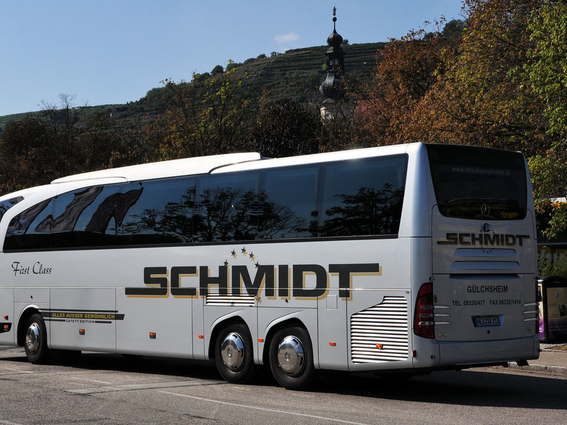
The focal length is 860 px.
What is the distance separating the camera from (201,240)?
1366 cm

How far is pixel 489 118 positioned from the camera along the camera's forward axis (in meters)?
23.4

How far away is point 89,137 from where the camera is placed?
212 ft

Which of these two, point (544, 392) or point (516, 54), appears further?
point (516, 54)

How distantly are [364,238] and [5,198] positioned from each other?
9775mm

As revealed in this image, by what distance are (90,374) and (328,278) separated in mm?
5304

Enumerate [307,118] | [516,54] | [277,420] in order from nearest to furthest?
[277,420] → [516,54] → [307,118]

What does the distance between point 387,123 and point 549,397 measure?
3953 centimetres

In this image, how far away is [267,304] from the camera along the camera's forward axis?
1260cm

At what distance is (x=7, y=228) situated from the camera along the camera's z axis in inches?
696

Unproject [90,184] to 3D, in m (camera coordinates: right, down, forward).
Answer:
(-3.59, -0.53, 15.95)

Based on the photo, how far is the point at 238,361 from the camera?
42.9ft

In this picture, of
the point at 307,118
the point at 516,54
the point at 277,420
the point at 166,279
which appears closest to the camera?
the point at 277,420

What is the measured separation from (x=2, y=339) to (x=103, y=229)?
4150 millimetres

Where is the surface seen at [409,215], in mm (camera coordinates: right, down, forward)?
(1600, 37, 10934)

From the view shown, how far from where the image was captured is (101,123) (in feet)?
210

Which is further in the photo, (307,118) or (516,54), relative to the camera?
(307,118)

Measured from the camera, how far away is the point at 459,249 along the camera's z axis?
1122 cm

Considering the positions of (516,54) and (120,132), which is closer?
(516,54)

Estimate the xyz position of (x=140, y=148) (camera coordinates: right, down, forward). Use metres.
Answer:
(-11.98, -5.35, 71.96)

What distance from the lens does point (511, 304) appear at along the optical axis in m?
11.7

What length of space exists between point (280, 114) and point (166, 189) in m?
46.2

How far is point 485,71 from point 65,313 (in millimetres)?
13417
